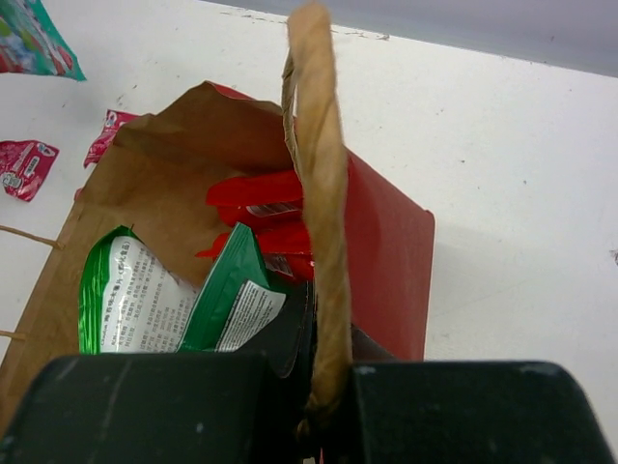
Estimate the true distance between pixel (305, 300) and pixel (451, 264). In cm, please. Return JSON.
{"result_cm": 33.4}
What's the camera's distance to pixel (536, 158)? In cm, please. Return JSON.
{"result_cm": 45.8}
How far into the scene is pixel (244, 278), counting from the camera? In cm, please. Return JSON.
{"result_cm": 21.1}
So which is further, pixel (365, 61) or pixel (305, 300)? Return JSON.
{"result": "pixel (365, 61)"}
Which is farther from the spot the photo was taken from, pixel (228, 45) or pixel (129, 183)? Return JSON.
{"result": "pixel (228, 45)"}
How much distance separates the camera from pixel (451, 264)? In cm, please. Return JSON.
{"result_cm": 42.3}
